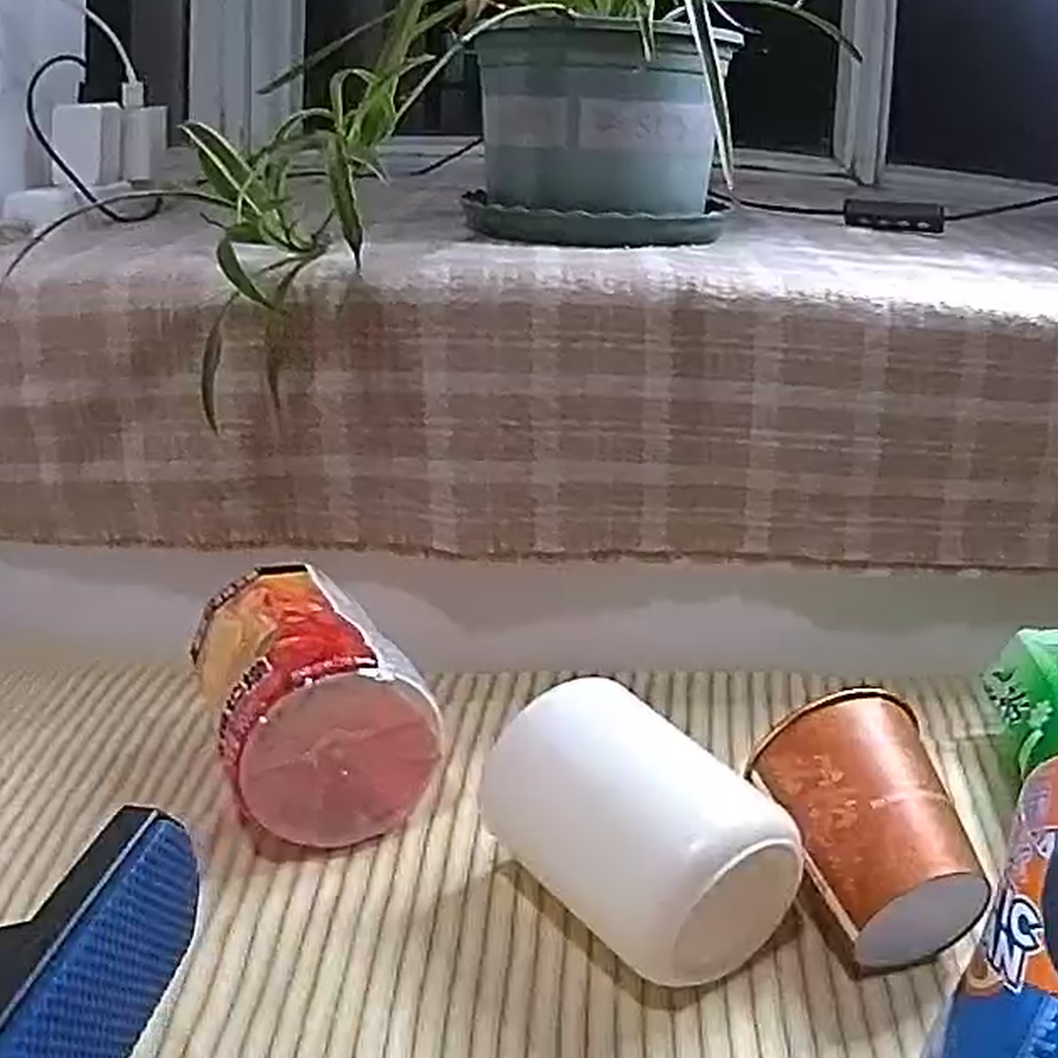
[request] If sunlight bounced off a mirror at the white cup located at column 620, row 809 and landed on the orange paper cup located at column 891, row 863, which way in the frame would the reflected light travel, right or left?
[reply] Right.
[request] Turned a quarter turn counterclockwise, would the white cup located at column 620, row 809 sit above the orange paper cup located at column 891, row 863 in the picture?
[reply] No.
